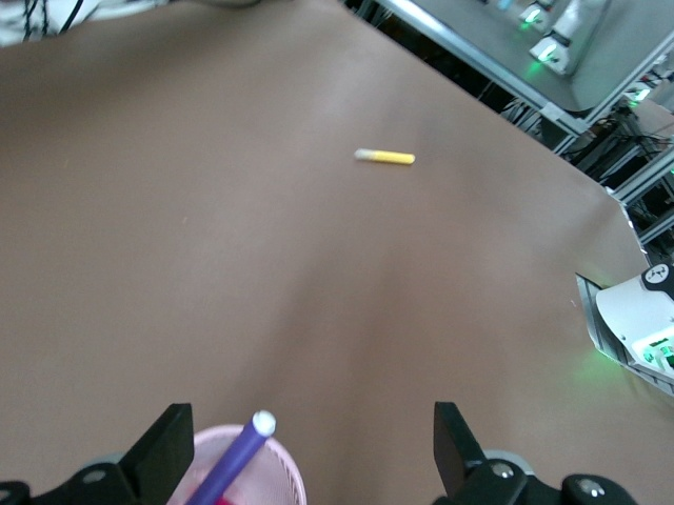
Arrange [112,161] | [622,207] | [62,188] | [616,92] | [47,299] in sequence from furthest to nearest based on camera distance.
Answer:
[616,92]
[622,207]
[112,161]
[62,188]
[47,299]

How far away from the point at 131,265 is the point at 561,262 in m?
0.767

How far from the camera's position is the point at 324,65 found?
0.881m

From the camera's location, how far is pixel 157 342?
0.353m

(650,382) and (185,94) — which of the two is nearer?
(185,94)

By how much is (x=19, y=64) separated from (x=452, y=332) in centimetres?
62.4

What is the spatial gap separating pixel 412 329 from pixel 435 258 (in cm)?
15.7

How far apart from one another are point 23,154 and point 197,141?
191mm

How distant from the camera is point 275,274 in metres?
0.461

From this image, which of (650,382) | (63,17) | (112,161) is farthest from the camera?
(650,382)

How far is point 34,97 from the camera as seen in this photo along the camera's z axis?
1.511ft

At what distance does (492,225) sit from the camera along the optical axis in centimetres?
76.9

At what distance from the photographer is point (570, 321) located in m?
0.687

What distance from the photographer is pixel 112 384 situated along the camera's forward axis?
318 millimetres

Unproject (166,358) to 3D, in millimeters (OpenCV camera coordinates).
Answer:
(-149, 87, 349)

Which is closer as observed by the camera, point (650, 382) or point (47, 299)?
point (47, 299)

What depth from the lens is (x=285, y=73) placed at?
777mm

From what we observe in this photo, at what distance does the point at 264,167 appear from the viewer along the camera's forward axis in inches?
22.47

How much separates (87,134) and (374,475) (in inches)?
18.70

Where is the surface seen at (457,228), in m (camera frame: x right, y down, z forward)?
(0.202, -0.049, 0.704)

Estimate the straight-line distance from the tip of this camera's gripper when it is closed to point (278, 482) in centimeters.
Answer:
12.0

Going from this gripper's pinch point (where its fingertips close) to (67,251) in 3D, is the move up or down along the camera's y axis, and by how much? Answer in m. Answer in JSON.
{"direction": "up", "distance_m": 0.067}

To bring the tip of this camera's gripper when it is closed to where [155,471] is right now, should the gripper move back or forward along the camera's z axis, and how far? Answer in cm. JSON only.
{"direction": "back", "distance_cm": 4.5}

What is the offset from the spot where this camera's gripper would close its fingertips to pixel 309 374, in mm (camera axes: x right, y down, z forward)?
(-20, 53, 237)

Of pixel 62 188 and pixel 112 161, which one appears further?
pixel 112 161

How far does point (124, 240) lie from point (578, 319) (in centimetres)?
70.5

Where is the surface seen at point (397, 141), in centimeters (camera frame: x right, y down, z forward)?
(11.3, -22.9, 80.7)
